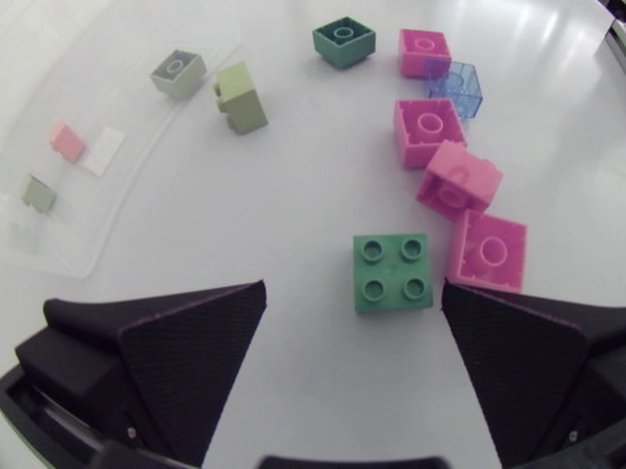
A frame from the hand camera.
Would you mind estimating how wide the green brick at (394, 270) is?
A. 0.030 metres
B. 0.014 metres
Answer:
A
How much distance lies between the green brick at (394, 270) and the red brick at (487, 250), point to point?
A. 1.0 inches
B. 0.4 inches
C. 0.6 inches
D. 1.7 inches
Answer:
D
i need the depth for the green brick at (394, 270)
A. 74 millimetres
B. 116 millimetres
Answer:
B
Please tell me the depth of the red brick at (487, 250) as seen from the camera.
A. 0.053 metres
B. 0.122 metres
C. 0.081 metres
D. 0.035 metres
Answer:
B
